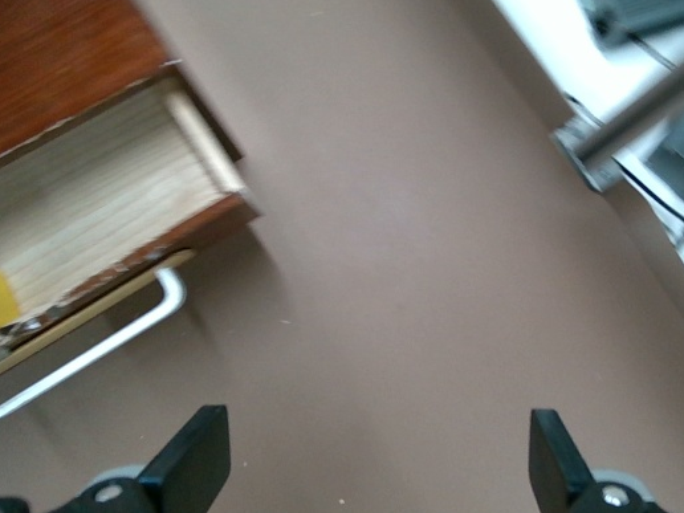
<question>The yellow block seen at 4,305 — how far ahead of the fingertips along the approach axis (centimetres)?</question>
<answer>22.6 cm or so.</answer>
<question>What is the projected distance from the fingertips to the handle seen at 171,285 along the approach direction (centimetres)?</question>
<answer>Something like 22.6 cm.</answer>
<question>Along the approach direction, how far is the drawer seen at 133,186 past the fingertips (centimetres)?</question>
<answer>Estimated 27.0 cm.</answer>
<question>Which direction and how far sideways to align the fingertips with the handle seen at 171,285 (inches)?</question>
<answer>About 6.9 in to the left.</answer>
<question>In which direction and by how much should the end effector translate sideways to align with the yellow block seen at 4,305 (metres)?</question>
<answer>Estimate: 0.302 m to the left.</answer>
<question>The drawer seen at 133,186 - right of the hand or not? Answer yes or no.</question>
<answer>no</answer>
